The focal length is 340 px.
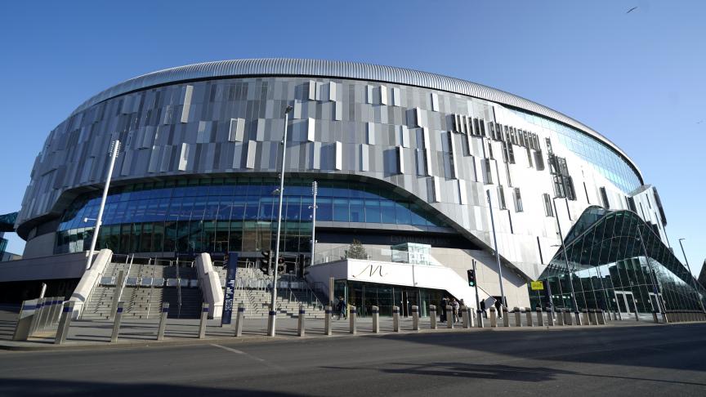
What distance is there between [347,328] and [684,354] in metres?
13.2

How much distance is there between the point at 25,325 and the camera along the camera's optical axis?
1172 cm

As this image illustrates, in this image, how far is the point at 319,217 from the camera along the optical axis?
40.3 m

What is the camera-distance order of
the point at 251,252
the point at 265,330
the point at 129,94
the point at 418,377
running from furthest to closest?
1. the point at 129,94
2. the point at 251,252
3. the point at 265,330
4. the point at 418,377

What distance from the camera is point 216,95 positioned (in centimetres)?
4431

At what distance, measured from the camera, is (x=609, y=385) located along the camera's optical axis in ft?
19.5

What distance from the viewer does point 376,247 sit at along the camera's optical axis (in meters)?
32.2

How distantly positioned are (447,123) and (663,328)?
31927 millimetres

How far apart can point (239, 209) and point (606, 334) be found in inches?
1422

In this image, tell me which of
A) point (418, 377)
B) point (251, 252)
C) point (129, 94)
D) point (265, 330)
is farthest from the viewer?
point (129, 94)

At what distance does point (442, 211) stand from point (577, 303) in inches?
780

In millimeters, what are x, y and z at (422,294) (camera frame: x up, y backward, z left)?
(-9029, -31797, -6493)

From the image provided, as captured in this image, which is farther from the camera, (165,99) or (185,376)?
(165,99)

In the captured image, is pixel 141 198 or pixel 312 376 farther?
pixel 141 198

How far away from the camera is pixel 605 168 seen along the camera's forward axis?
63.4m

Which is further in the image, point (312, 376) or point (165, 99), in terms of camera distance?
point (165, 99)

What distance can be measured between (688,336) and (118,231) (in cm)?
5083

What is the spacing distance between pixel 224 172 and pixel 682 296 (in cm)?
6517

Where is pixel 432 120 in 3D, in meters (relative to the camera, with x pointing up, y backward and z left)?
(10.67, -46.22, -10.89)

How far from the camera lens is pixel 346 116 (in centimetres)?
4388

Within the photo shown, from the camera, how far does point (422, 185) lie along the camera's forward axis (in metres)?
42.3

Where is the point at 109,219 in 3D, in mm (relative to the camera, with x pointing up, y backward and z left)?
(-2596, -42125, 30285)

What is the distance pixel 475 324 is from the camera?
72.9ft
